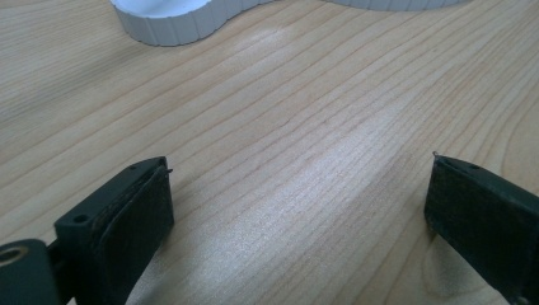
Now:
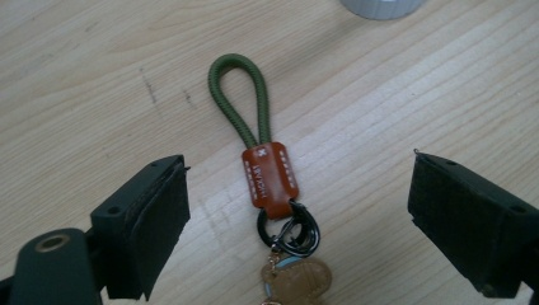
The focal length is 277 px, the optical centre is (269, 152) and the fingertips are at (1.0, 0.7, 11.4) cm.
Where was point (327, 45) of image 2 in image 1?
[94, 76]
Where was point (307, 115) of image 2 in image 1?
[34, 170]
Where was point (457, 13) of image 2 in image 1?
[258, 37]
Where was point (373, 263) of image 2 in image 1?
out of view
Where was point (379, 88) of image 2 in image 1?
[151, 125]
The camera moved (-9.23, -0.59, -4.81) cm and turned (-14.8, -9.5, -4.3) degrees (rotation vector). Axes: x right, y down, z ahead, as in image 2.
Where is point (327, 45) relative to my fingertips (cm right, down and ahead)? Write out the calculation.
In image 1: (94, 76)
Lens distortion: small
Without the rotation = (94, 76) rotated by (14.8, 9.5, 4.3) degrees = (146, -10)
Parallax in x = 146 - 327 = -181 px
Pixels from centre = 146 - 269 = -123 px
Depth = (focal length * move right - pixels from centre * move ahead) / parallax = (277 * (-9.23) - (-123) * (-4.81)) / (-181) = (-2556.71 - 591.63) / (-181) = -3148.34 / (-181) = 17.4 cm
Right of the camera = (x - centre x) * depth / focal length = (327 - 269) * 17.4 / 277 = 3.6 cm
Down from the camera = (y - centre y) * depth / focal length = (45 - 152) * 17.4 / 277 = -6.7 cm
From the fingertips = (right, down, depth) - fingertips = (3.6, -6.7, 17.4) - (1.0, 0.7, 11.4) = (2.6, -7.4, 6.0) cm
Between the fingers? no
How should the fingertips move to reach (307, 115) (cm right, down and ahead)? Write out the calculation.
In image 1: (34, 170)
Lens distortion: small
Without the rotation = (34, 170) rotated by (14.8, 9.5, 4.3) degrees = (102, 85)
Parallax in x = 102 - 307 = -205 px
Pixels from centre = 102 - 269 = -167 px
Depth = (focal length * move right - pixels from centre * move ahead) / parallax = (277 * (-9.23) - (-167) * (-4.81)) / (-205) = (-2556.71 - 803.27) / (-205) = -3359.98 / (-205) = 16.4 cm
Right of the camera = (x - centre x) * depth / focal length = (307 - 269) * 16.4 / 277 = 2.2 cm
Down from the camera = (y - centre y) * depth / focal length = (115 - 152) * 16.4 / 277 = -2.2 cm
From the fingertips = (right, down, depth) - fingertips = (2.2, -2.2, 16.4) - (1.0, 0.7, 11.4) = (1.2, -2.9, 5.0) cm
Between the fingers? no
